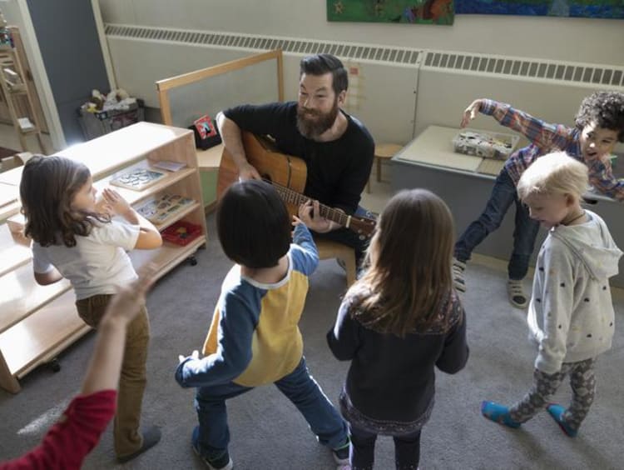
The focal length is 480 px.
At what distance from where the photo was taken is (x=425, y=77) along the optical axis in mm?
2896

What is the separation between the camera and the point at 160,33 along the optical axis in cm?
385

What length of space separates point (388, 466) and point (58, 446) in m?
1.18

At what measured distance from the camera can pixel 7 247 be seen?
75.9 inches

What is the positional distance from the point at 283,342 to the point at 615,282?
1925 mm

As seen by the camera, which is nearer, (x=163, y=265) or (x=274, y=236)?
(x=274, y=236)

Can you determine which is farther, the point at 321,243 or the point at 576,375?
the point at 321,243

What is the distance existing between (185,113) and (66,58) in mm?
1753

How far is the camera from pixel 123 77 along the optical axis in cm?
413

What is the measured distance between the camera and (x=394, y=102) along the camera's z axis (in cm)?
306

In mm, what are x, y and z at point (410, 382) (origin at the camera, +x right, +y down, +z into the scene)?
(235, 352, 1141)

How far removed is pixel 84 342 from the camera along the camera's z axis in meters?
2.12

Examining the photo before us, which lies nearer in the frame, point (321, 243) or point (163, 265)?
point (321, 243)

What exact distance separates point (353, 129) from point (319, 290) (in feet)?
2.78

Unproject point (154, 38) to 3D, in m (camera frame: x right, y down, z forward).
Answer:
(-1.27, -1.58, 3.85)

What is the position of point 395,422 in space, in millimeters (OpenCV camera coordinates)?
(210, 469, 1201)

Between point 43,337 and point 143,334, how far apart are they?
0.83 m

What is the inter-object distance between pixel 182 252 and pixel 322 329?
93 centimetres

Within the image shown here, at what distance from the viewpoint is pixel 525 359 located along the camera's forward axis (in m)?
1.99

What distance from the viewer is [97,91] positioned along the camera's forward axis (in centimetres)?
404

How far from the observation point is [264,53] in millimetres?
3186

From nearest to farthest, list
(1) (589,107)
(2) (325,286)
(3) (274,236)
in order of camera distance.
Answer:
(3) (274,236)
(1) (589,107)
(2) (325,286)

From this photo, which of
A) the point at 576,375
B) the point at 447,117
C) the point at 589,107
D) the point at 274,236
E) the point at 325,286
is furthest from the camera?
the point at 447,117
